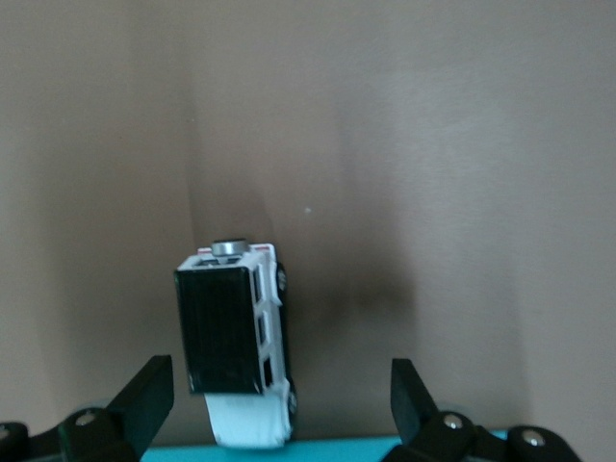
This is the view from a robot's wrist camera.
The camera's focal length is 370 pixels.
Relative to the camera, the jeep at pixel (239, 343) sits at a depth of 19 cm.
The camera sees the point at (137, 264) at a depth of 26 cm.
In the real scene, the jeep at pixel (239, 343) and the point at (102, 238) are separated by 14 cm, point to point.
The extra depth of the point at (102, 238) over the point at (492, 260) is 4 cm.
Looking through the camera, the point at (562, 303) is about 21 cm away.
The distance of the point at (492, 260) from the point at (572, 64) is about 12 cm.
